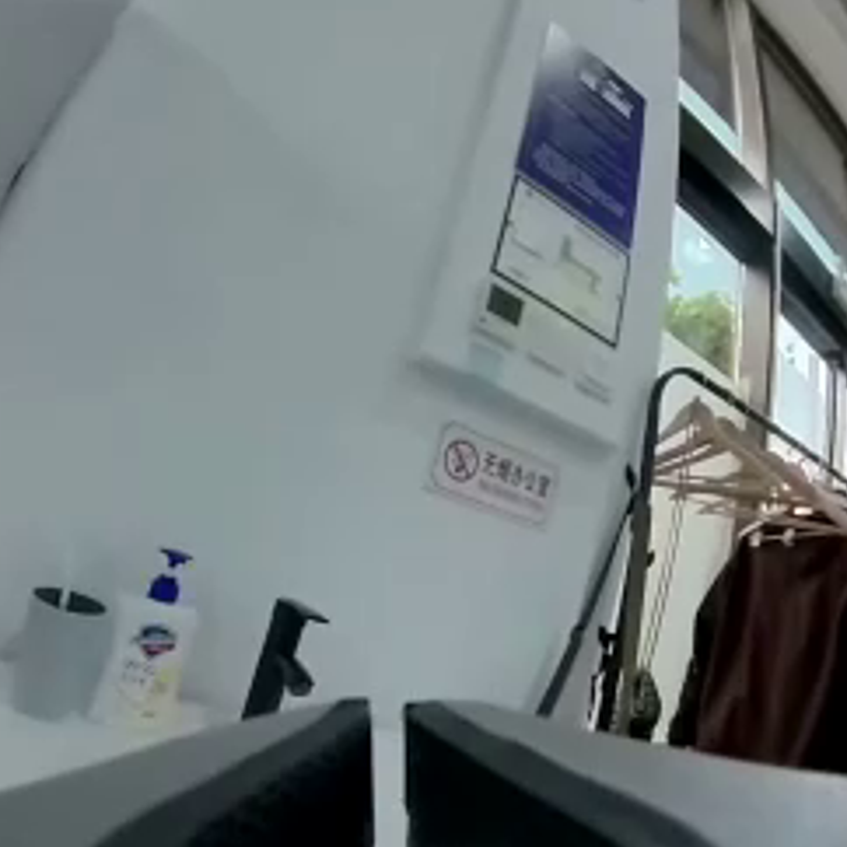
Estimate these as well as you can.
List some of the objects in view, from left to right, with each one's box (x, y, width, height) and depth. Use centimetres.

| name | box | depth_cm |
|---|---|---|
| gray cup | [14, 588, 94, 133] | 45.1 |
| white soap dispenser bottle | [91, 546, 105, 182] | 50.7 |
| black faucet | [242, 598, 84, 120] | 57.4 |
| white no smoking sign | [427, 424, 133, 101] | 83.7 |
| blue and white poster | [494, 24, 150, 322] | 89.5 |

